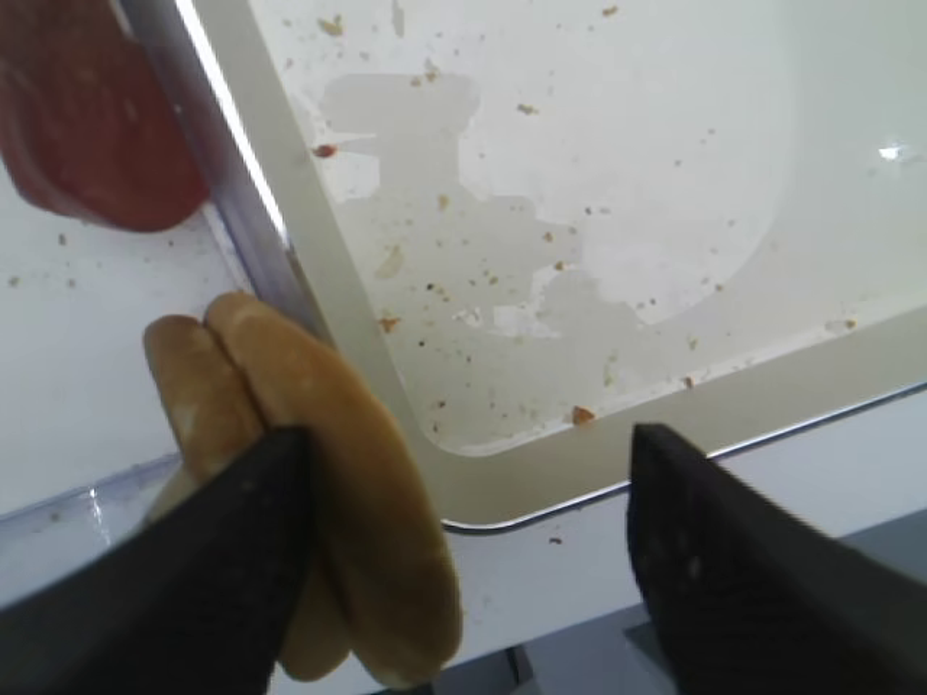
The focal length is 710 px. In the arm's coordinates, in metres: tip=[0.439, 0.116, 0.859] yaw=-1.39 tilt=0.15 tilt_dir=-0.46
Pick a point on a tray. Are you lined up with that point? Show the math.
Tray: pixel (639, 210)
Where the gripper would land: (439, 340)
Gap right in the picture ≈ 0.055 m
Gap up in the picture ≈ 0.036 m
Picture right, in the arm's axes = (cos(yaw), sin(yaw)) = (cos(-1.39), sin(-1.39)) = (0.180, -0.984)
Picture up, in the arm's axes = (-sin(yaw), cos(yaw)) = (0.984, 0.180)
Move = gap right · picture right + gap up · picture up = 0.055 · (0.180, -0.984) + 0.036 · (0.984, 0.180) = (0.045, -0.048) m
New position = tip + move = (0.439, 0.116) + (0.045, -0.048) = (0.484, 0.068) m
Length of the move = √(0.045² + (-0.048)²) = 0.066 m
Lined up (within 0.02 m)? 0.066 ≥ 0.02, so no
